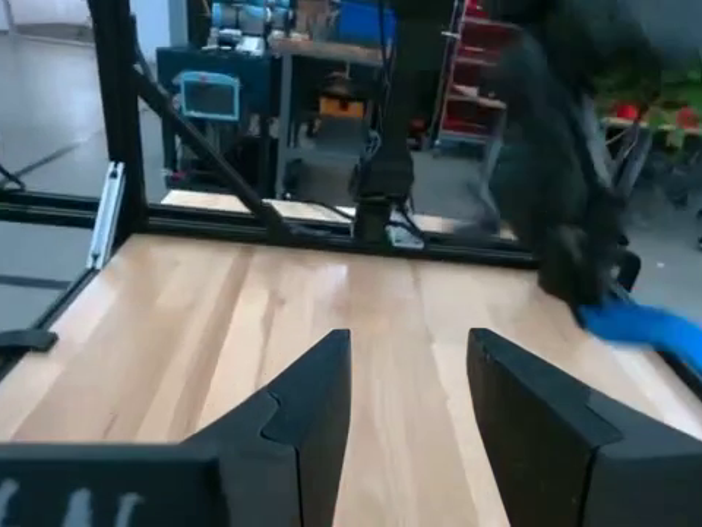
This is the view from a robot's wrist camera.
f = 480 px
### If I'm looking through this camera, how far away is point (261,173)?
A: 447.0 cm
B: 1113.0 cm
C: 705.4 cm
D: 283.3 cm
D

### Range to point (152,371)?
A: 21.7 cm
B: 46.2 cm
B

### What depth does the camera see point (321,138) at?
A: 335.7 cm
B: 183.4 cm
A

